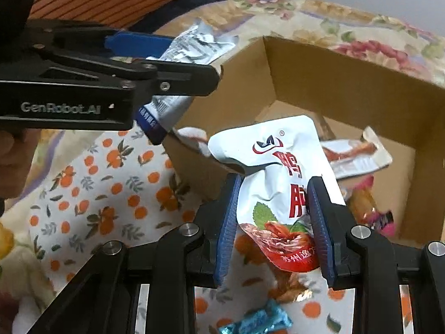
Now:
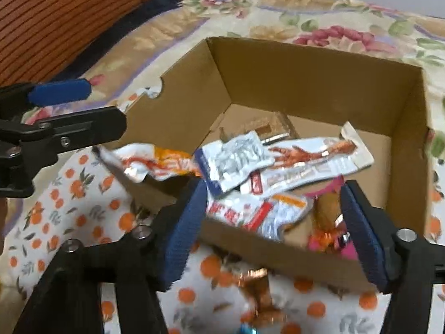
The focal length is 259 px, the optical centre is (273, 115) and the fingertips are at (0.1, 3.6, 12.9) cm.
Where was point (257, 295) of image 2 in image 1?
[285, 274]
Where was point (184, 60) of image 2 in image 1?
[241, 54]
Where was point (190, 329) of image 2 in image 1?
[217, 300]
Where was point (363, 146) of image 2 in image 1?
[382, 149]
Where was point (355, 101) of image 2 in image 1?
[387, 112]
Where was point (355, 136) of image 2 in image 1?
[376, 139]
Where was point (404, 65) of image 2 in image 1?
[435, 87]
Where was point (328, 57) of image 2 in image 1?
[368, 70]
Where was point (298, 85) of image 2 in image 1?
[340, 90]
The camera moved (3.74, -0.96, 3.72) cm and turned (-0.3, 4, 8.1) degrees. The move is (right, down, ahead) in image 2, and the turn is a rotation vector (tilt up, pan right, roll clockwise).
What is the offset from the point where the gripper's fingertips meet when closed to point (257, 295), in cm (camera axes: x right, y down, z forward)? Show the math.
Match in image 1: (285, 274)
Lens distortion: too large to triangulate
Estimated depth ≈ 21.3 cm
Right of the camera ≈ -1.6 cm
Down from the camera ≈ 18.0 cm
Offset = (right, down, depth) - fingertips = (-1.6, 18.0, 21.3) - (0.1, 3.6, 12.9) = (-1.7, 14.4, 8.4) cm
If I closed now, would that point be between the fingertips? no
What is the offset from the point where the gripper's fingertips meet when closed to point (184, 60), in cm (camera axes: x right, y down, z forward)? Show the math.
Match in image 1: (241, 54)
Lens distortion: too large to triangulate
Estimated depth ≈ 33.5 cm
Right of the camera ≈ -12.2 cm
Down from the camera ≈ -7.5 cm
Offset = (right, down, depth) - fingertips = (-12.2, -7.5, 33.5) - (0.1, 3.6, 12.9) = (-12.3, -11.1, 20.6) cm
If I closed now, would that point be between the fingertips? no
